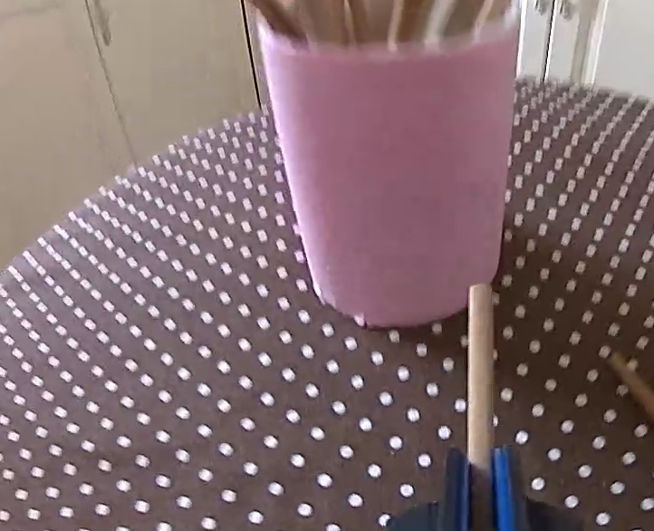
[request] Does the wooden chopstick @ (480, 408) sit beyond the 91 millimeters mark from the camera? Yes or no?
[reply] yes
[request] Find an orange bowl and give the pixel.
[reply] no orange bowl in this image
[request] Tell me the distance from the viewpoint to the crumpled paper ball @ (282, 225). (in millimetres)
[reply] crumpled paper ball not found
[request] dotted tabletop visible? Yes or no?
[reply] yes
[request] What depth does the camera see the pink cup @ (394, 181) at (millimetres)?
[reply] 163
